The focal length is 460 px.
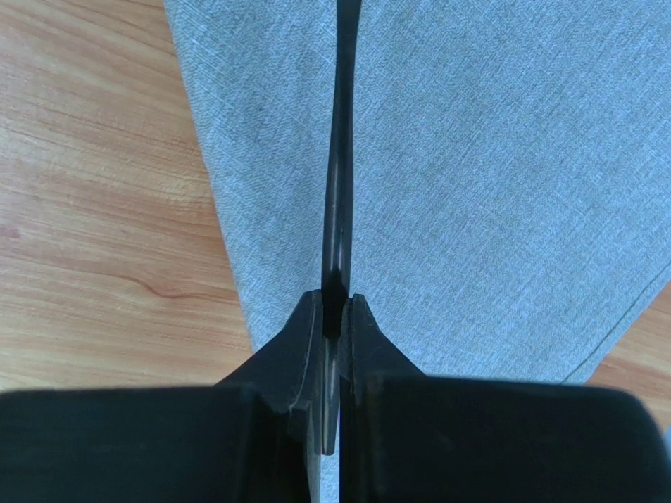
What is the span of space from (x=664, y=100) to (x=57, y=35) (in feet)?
0.88

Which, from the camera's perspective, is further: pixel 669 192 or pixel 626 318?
pixel 626 318

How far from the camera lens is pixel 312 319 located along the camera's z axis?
11.3 centimetres

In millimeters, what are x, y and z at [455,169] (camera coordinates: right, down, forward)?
(54, -37, 205)

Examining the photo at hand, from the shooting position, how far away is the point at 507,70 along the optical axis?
19.5 centimetres

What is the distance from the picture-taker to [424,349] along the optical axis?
9.36 inches

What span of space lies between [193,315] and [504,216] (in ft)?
0.50

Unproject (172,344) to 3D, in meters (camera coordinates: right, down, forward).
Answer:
(-0.071, 0.041, 0.197)

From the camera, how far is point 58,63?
0.15 metres

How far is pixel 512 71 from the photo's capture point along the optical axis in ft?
0.64

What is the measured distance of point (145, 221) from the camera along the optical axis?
0.578ft

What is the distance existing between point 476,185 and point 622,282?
0.12m

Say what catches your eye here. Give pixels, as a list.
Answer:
- slim dark utensil [341,156]

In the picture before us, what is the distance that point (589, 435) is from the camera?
3.2 cm

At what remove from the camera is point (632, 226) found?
0.809 ft

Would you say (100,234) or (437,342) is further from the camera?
(437,342)

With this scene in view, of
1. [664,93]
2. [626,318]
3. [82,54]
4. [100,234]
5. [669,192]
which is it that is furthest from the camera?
[626,318]

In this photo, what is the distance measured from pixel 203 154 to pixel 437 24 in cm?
10.6
